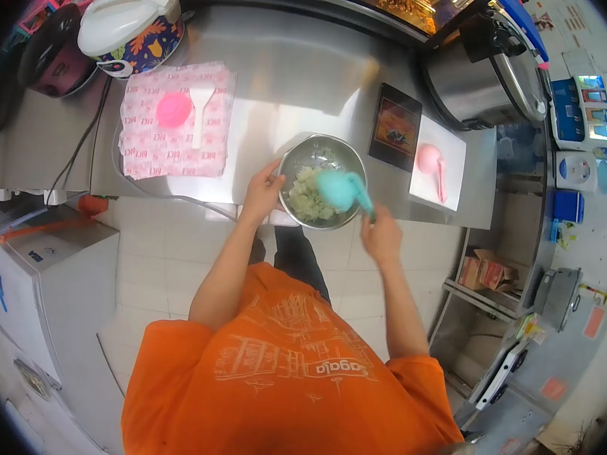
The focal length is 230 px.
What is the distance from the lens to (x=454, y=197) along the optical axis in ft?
2.282

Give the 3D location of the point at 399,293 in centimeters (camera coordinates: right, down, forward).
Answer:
(17.0, 12.0, 37.9)

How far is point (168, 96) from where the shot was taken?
0.409 m

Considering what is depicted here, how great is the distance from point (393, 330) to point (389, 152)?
792 mm

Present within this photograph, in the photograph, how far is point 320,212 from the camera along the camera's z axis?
0.544m

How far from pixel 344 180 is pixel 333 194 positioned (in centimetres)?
3.5

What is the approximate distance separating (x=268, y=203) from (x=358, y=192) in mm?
177

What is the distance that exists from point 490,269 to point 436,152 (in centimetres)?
136.5

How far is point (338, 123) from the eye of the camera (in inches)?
47.12

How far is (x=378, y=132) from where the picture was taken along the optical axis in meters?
0.597

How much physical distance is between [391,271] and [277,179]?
0.947ft

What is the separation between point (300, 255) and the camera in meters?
0.818

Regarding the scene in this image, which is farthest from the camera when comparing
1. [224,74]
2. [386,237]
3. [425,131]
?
[425,131]

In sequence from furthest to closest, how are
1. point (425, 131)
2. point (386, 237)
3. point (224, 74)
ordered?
point (425, 131) → point (224, 74) → point (386, 237)

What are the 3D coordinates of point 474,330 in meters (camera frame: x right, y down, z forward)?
(1.834, 1.124, 1.814)

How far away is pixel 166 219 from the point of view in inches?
47.79

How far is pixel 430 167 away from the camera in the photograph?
62.7 centimetres

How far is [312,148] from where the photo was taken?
1.819ft

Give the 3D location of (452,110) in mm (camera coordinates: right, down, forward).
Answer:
(489, -387, 578)

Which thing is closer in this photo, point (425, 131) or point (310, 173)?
point (310, 173)

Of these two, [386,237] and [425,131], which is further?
[425,131]

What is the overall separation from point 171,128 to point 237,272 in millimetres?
380
